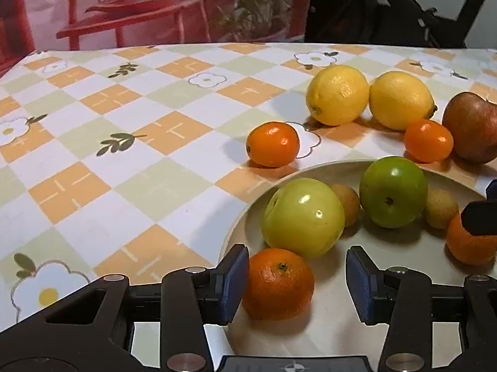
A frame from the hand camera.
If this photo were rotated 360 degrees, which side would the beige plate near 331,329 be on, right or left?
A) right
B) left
A
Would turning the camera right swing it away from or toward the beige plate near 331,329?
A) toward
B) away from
A
